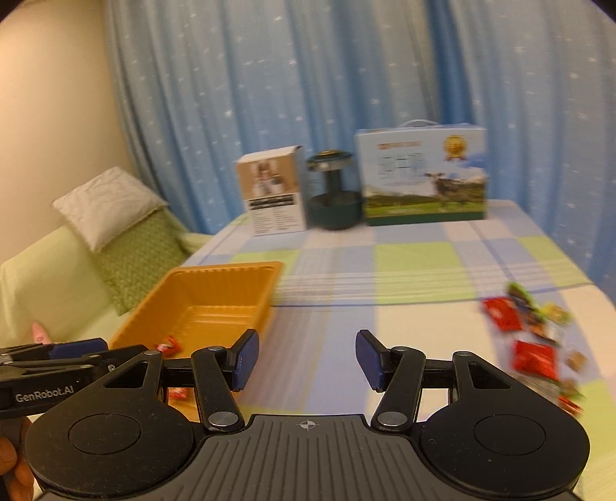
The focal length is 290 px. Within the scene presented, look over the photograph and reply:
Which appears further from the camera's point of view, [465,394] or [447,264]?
[447,264]

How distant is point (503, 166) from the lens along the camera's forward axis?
2.030 ft

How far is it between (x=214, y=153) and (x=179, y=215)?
0.440 meters

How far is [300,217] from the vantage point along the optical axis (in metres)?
0.641

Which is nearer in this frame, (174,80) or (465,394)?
(465,394)

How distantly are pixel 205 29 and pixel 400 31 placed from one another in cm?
75.8

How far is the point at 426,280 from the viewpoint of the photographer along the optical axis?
414 mm

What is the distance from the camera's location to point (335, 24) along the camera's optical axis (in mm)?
617

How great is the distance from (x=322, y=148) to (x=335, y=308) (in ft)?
2.124

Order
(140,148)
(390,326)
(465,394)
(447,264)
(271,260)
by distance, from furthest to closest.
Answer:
(140,148) → (271,260) → (447,264) → (390,326) → (465,394)

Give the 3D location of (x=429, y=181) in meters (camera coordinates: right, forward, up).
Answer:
(0.248, 0.536, 0.174)

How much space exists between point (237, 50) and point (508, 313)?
1084 mm

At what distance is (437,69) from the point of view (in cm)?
54.4

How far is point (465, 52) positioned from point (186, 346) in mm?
859

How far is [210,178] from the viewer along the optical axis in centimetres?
122.4

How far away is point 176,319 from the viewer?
17.21 inches

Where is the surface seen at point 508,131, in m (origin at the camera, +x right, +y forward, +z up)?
(0.528, 0.561, 0.356)

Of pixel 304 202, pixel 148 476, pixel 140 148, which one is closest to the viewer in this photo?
pixel 148 476

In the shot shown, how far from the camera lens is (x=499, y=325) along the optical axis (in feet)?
0.964

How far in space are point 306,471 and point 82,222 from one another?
1.313 metres

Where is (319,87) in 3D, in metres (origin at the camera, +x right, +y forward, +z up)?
(0.035, 0.753, 0.544)

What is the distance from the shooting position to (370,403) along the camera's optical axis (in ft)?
0.874

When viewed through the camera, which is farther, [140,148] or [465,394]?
[140,148]
